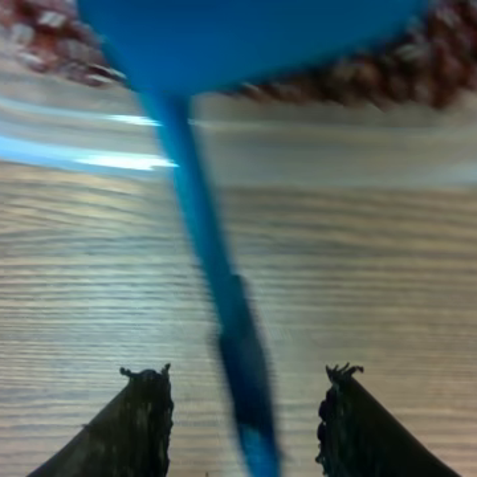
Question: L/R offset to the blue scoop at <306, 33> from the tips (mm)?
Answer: Something like 12 millimeters right.

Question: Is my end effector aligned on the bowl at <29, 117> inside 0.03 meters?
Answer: No

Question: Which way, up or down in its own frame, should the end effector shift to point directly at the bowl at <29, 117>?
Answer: Shift up.

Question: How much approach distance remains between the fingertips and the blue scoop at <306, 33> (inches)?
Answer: Still 1.5 inches.

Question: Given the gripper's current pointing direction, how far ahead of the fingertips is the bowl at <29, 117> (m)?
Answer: That'd be 0.020 meters.

